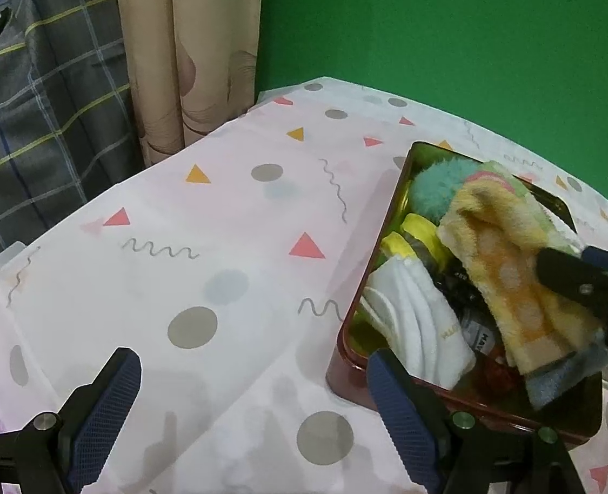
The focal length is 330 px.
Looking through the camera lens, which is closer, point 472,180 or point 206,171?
point 472,180

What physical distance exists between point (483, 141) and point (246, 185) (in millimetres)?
351

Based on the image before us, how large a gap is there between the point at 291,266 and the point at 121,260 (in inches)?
5.20

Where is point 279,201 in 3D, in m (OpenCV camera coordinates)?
(-0.021, -0.040, 0.290)

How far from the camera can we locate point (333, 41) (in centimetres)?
51.4

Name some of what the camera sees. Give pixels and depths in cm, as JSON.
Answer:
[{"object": "folded striped dotted towel", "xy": [510, 273], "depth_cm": 15.3}, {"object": "curtain", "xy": [169, 30], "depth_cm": 35.4}, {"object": "teal fluffy ball", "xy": [436, 184], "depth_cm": 24.4}]

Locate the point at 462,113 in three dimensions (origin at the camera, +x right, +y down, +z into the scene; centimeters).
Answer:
(26.2, -21.4, 46.5)

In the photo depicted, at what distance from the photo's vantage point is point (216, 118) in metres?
0.471

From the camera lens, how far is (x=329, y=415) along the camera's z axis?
6.59 inches

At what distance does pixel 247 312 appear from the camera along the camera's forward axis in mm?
209

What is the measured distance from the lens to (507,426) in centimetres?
12.6

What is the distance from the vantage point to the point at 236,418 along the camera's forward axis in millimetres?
161

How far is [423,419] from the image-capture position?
0.074 m

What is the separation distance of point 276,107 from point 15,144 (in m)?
0.475

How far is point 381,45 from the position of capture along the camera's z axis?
0.473 meters

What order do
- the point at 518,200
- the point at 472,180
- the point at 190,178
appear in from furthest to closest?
the point at 190,178 > the point at 472,180 > the point at 518,200

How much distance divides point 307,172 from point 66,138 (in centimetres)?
47.6

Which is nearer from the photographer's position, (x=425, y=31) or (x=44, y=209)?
(x=425, y=31)
